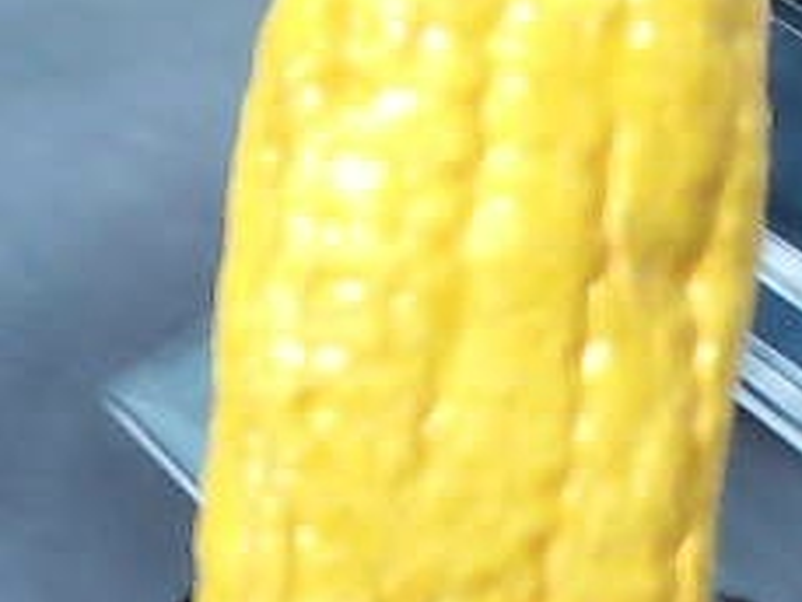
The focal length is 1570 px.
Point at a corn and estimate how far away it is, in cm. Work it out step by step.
Location: (488, 190)
Edges: (216, 338), (729, 387)
Apparent span = √((729 − 216)² + (387 − 338)²) = 515 px
Actual span ≈ 3.3 cm
Depth = focal length × actual span ÷ apparent span = 1570 × 3.3 ÷ 515 = 10.1 cm
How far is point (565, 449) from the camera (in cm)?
9.6
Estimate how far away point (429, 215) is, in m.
0.095
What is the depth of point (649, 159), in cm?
9.8
